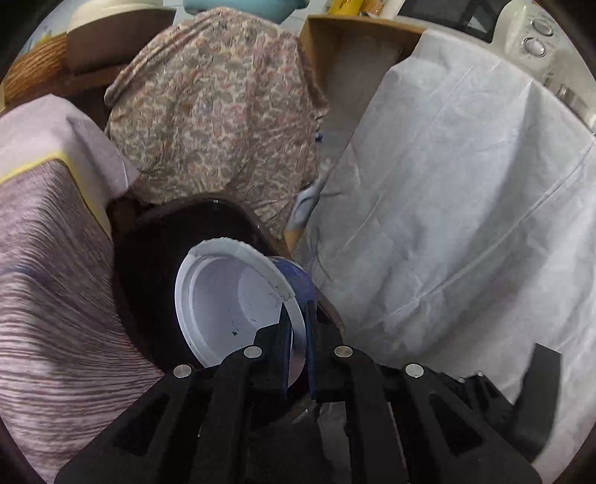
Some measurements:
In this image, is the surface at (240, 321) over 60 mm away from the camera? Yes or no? yes
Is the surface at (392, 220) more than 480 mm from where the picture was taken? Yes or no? no
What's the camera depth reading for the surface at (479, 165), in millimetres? 206
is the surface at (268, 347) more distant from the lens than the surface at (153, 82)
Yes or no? no
